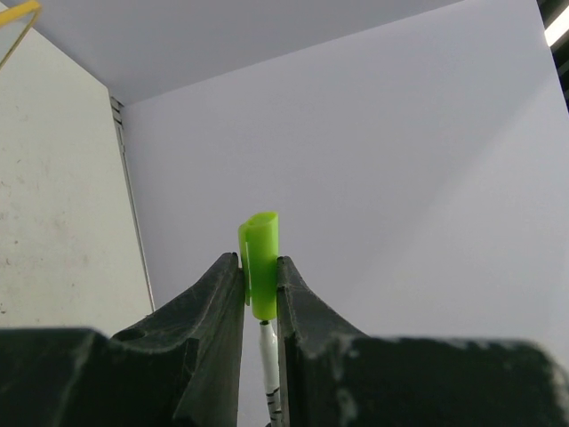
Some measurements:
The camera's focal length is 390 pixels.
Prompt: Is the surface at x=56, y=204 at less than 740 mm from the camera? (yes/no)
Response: Yes

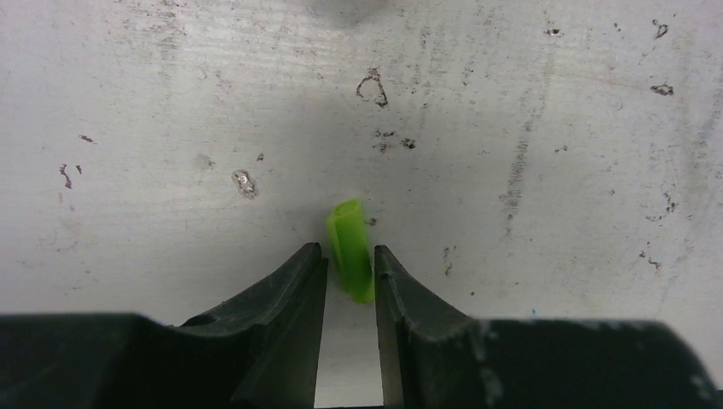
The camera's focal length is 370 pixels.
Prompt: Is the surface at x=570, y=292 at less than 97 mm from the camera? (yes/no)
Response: No

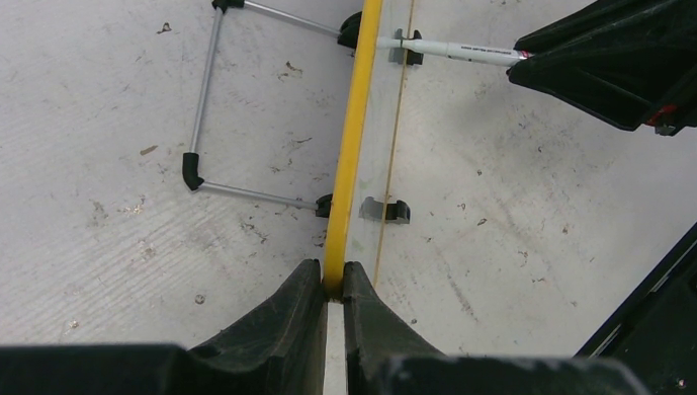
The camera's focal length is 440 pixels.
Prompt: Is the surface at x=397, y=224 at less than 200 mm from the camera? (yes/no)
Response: No

